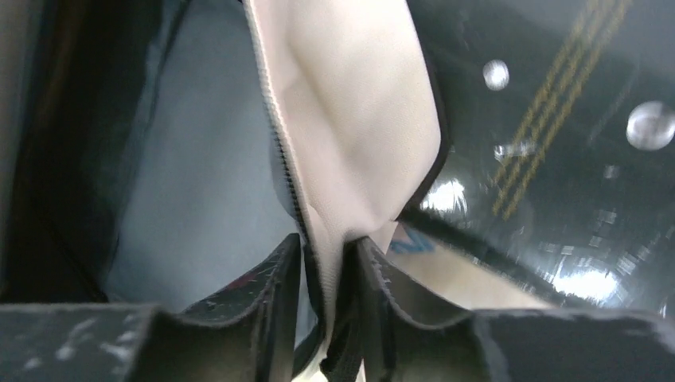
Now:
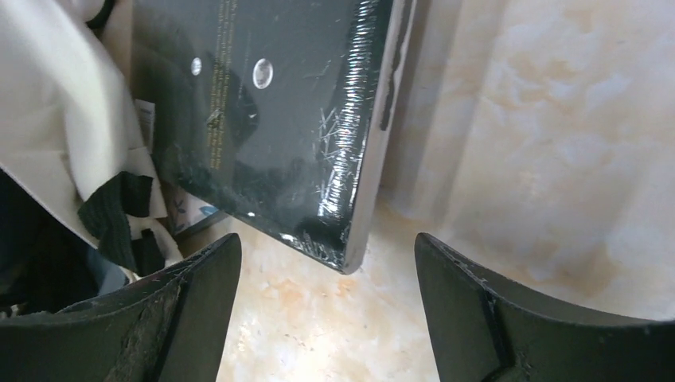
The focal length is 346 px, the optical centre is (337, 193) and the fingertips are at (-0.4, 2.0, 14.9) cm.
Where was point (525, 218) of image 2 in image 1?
out of view
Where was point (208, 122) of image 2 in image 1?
[506, 152]
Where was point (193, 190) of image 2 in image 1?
[436, 230]
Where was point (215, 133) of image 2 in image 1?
[517, 169]
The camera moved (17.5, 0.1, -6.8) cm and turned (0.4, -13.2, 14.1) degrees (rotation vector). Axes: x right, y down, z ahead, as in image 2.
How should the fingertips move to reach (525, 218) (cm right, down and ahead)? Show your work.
Same point in image 1: out of view, so can't triangulate
Estimated depth ~ 13.6 cm
Right of the camera = (x - centre x) * depth / focal length = (525 - 337) * 13.6 / 346 = 7.4 cm
Down from the camera = (y - centre y) * depth / focal length = (218 - 193) * 13.6 / 346 = 1.0 cm
From the fingertips = (right, down, depth) - fingertips = (7.4, 1.0, 13.6) - (-0.4, 2.0, 14.9) = (7.8, -1.0, -1.3) cm
If I closed now, would that point be between the fingertips? no
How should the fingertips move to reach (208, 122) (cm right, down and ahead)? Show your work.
Same point in image 1: (506, 152)
Lens distortion: small
With the camera's turn undone = (506, 152) rotated by (-0.4, 13.2, -14.1) degrees = (600, 92)
Disparity in x = 600 - 208 = 392 px
Pixels from centre = 600 - 337 = 263 px
Depth = (focal length * move right - pixels from centre * move ahead) / disparity = (346 * 17.5 - 263 * (-6.8)) / 392 = (6055 - (-1788.4)) / 392 = 7843.4 / 392 = 20.0 cm
Right of the camera = (x - centre x) * depth / focal length = (208 - 337) * 20.0 / 346 = -7.5 cm
Down from the camera = (y - centre y) * depth / focal length = (122 - 193) * 20.0 / 346 = -4.1 cm
From the fingertips = (right, down, depth) - fingertips = (-7.5, -4.1, 20.0) - (-0.4, 2.0, 14.9) = (-7.1, -6.1, 5.1) cm
If I closed now, would that point be between the fingertips? no
